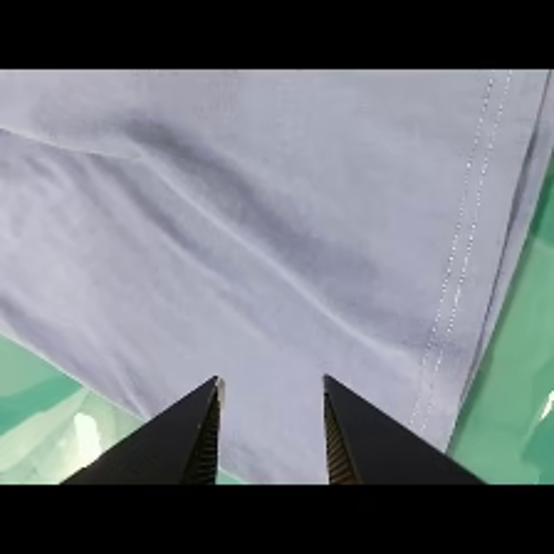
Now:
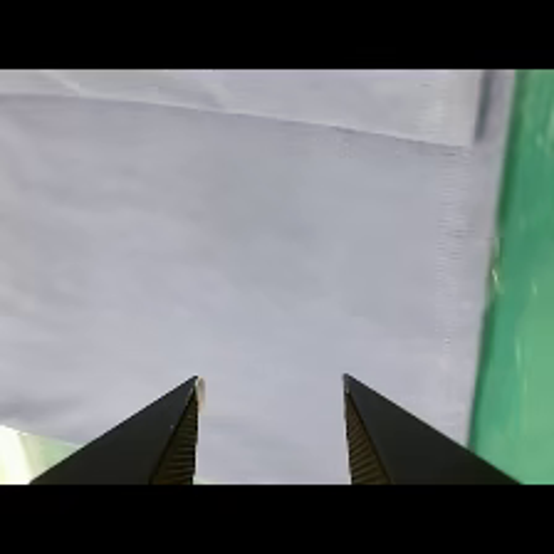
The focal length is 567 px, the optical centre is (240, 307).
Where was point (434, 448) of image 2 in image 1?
on the gripper
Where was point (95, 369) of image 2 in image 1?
hidden
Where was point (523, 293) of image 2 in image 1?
out of view
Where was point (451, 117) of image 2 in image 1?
out of view
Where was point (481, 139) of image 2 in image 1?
out of view
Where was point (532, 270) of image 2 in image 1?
out of view
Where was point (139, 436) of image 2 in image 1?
on the gripper
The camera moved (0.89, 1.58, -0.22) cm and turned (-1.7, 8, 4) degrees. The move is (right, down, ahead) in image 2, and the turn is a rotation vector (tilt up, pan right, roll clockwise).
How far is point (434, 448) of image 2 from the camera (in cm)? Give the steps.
In image 1: it moves with the camera, so can't triangulate
Estimated depth ≈ 12.1 cm
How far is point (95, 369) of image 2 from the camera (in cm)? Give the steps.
In image 1: hidden, so can't triangulate
Estimated depth ≈ 35.0 cm
